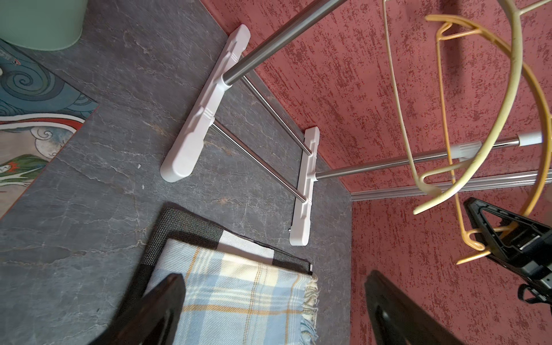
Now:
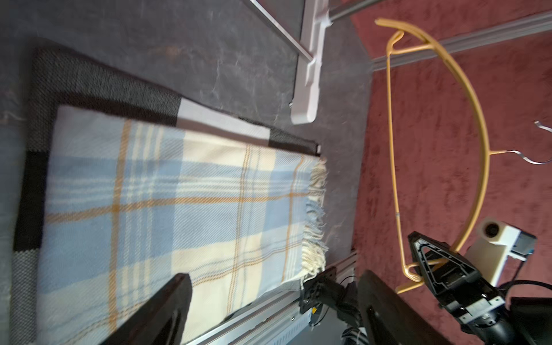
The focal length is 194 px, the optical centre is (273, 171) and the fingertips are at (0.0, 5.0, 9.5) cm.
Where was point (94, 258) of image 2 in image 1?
out of view
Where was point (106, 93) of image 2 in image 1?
[187, 229]
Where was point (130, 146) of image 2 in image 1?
[195, 264]
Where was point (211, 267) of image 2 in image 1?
out of view
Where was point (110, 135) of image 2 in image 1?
[188, 257]
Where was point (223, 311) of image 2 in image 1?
out of view
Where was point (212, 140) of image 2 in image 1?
[237, 260]
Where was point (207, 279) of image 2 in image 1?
out of view
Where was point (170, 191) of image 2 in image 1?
[206, 299]
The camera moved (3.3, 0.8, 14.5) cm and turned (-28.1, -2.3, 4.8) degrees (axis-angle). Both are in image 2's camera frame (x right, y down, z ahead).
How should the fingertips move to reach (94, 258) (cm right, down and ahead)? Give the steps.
Same point in image 1: out of view, so can't triangulate
Estimated depth ≈ 17.7 cm
Right of the camera ≈ -16.4 cm
Down from the camera ≈ 7.5 cm
Offset = (right, down, depth) - fingertips = (-16.4, 7.5, 17.7) - (0.0, 5.0, 9.5) = (-16.4, 2.5, 8.2) cm
Would the fingertips close on that exact spot? no
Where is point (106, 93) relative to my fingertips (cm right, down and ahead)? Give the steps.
Same point in image 1: (187, 229)
Lens distortion: small
Without the rotation = (187, 229) rotated by (28.1, 2.3, -4.8) degrees = (200, 138)
Shift in x = 200 - 106 = 94 px
Pixels from centre = 200 - 273 = -73 px
Depth = (focal length * move right - pixels from centre * move ahead) / shift = (194 * 3.3 - (-73) * 14.5) / 94 = (640.2 - (-1058.5)) / 94 = 1698.7 / 94 = 18.1 cm
Right of the camera ≈ -15.7 cm
Down from the camera ≈ -6.8 cm
Offset = (right, down, depth) - fingertips = (-15.7, -6.8, 18.1) - (0.0, 5.0, 9.5) = (-15.7, -11.8, 8.6) cm
Would the fingertips close on that exact spot? no
